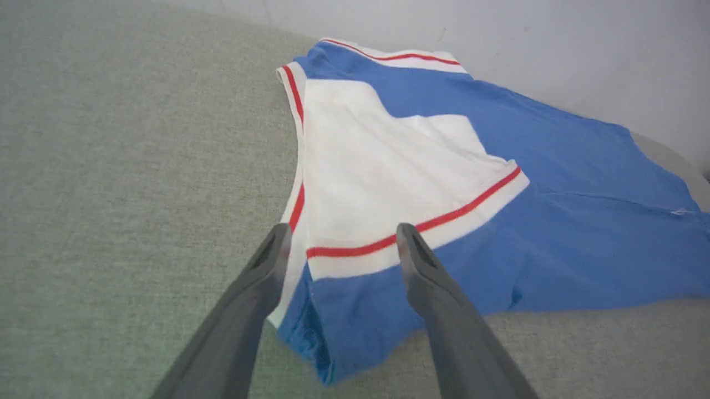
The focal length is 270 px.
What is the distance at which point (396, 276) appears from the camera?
140 mm

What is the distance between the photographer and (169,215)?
0.423 feet

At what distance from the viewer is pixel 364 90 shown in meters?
0.209

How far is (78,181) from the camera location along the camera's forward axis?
0.127 meters

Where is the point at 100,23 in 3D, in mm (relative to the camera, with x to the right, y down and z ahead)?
(-200, -150, 200)

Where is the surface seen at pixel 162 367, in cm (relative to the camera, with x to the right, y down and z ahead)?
(-7.3, 5.9, 10.0)

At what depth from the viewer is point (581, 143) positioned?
0.304 m

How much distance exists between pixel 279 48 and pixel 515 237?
25.2 centimetres

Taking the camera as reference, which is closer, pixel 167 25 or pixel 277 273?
pixel 277 273

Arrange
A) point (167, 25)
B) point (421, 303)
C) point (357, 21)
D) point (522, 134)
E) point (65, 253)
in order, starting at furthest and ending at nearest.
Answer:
1. point (357, 21)
2. point (522, 134)
3. point (167, 25)
4. point (65, 253)
5. point (421, 303)

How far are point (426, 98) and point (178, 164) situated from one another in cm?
20.6

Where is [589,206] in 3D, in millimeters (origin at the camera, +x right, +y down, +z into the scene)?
(206, -5, 230)

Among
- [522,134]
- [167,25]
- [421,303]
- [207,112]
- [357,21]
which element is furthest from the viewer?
[357,21]

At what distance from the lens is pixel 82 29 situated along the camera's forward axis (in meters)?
0.191

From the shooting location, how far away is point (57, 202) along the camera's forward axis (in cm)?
11.9

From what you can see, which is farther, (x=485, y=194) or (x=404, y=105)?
(x=404, y=105)

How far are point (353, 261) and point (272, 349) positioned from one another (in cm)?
5.3

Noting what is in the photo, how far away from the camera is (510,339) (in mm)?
144

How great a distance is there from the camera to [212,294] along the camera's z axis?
0.117m

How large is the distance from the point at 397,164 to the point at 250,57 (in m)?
0.154

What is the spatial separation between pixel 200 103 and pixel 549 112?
383 millimetres

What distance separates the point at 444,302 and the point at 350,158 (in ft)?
0.390
